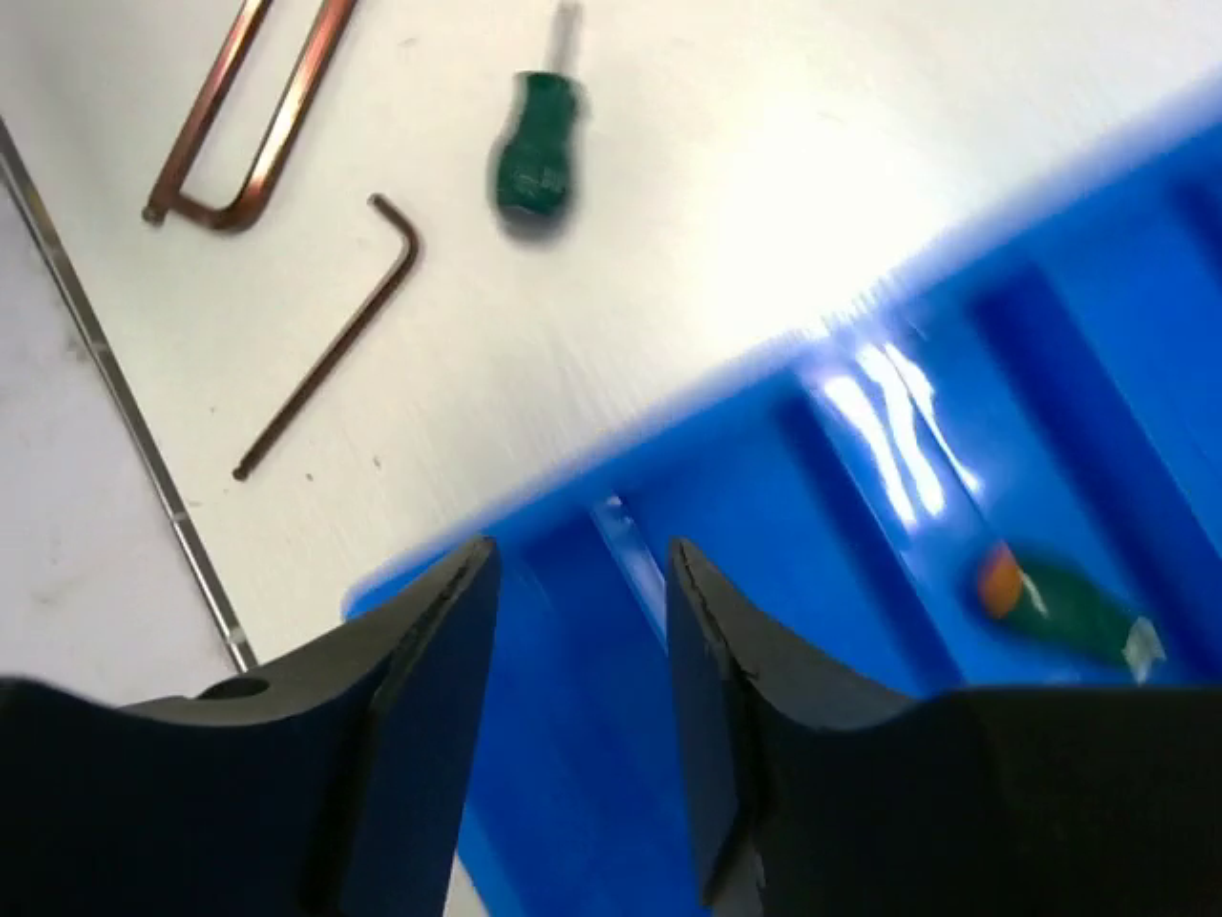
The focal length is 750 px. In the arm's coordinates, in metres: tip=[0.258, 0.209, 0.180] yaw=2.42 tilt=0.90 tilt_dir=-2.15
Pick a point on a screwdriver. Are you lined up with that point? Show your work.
Screwdriver: pixel (531, 163)
Spot straight below the gripper: (669, 508)
Error right in the image ≈ -0.052 m
Error up in the image ≈ 0.136 m
Image right, in the arm's axes = (cos(yaw), sin(yaw)) = (cos(2.42), sin(2.42)) = (-0.751, 0.661)
Image up, in the arm's axes = (-sin(yaw), cos(yaw)) = (-0.661, -0.751)
Move = error right × image right + error up × image up = -0.052 × (-0.751, 0.661) + 0.136 × (-0.661, -0.751) = (-0.051, -0.137) m
New position = tip + move = (0.258, 0.209) + (-0.051, -0.137) = (0.207, 0.072) m
Distance to move = √((-0.051)² + (-0.137)²) = 0.146 m
Lined up (within 0.02 m)? 0.146 ≥ 0.02, so no
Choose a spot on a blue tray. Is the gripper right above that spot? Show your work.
Blue tray: pixel (1028, 402)
Spot straight below the gripper: (669, 508)
Error right in the image ≈ 0.137 m
Error up in the image ≈ 0.042 m
Image right, in the arm's axes = (cos(yaw), sin(yaw)) = (cos(2.42), sin(2.42)) = (-0.751, 0.661)
Image up, in the arm's axes = (-sin(yaw), cos(yaw)) = (-0.661, -0.751)
Move = error right × image right + error up × image up = 0.137 × (-0.751, 0.661) + 0.042 × (-0.661, -0.751) = (-0.131, 0.059) m
New position = tip + move = (0.258, 0.209) + (-0.131, 0.059) = (0.127, 0.268) m
Distance to move = √((-0.131)² + 0.059²) = 0.144 m
Lined up (within 0.02 m)? 0.144 ≥ 0.02, so no
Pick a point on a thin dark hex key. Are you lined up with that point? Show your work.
Thin dark hex key: pixel (401, 268)
Spot straight below the gripper: (669, 508)
Error right in the image ≈ -0.121 m
Error up in the image ≈ 0.105 m
Image right, in the arm's axes = (cos(yaw), sin(yaw)) = (cos(2.42), sin(2.42)) = (-0.751, 0.661)
Image up, in the arm's axes = (-sin(yaw), cos(yaw)) = (-0.661, -0.751)
Move = error right × image right + error up × image up = -0.121 × (-0.751, 0.661) + 0.105 × (-0.661, -0.751) = (0.021, -0.159) m
New position = tip + move = (0.258, 0.209) + (0.021, -0.159) = (0.279, 0.050) m
Distance to move = √(0.021² + (-0.159)²) = 0.160 m
Lined up (within 0.02 m)? 0.160 ≥ 0.02, so no
